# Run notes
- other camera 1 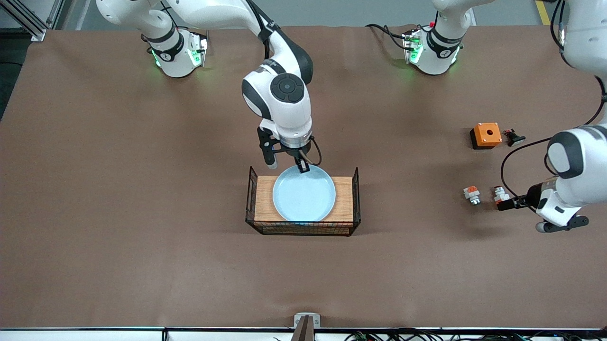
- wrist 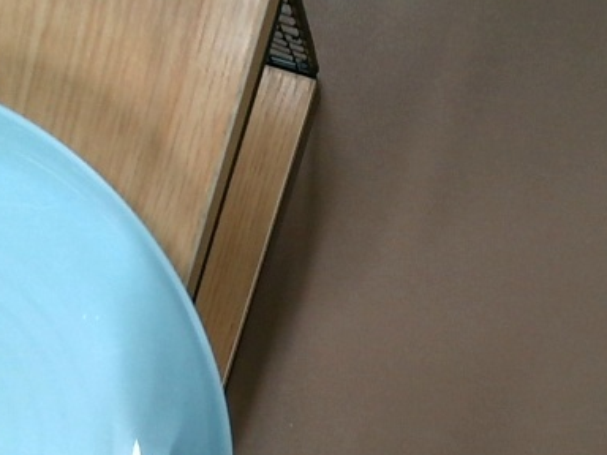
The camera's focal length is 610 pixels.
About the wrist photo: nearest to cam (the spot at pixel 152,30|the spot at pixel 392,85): the spot at pixel 152,30
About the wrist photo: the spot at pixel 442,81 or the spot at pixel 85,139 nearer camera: the spot at pixel 85,139
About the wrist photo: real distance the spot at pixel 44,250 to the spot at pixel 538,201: 9.2 inches
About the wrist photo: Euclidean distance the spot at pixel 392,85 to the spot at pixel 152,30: 6.8 inches
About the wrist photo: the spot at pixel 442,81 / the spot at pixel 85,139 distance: 7.7 inches
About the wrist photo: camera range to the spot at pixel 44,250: 5.9 inches
